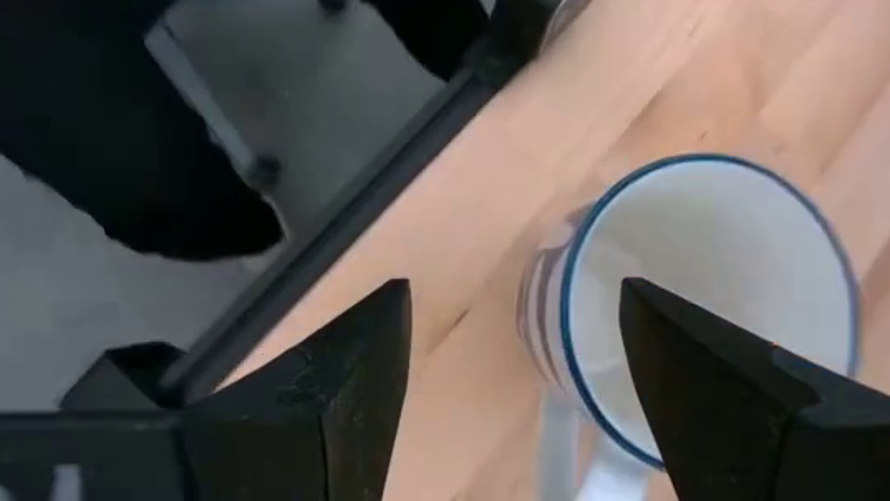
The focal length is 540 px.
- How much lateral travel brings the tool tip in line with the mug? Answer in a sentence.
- Taken left-right from the claw, the mug is located 6.2 cm right.
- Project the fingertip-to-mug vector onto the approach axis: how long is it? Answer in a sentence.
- The fingertips would come level with the mug after a forward move of 6.1 cm.
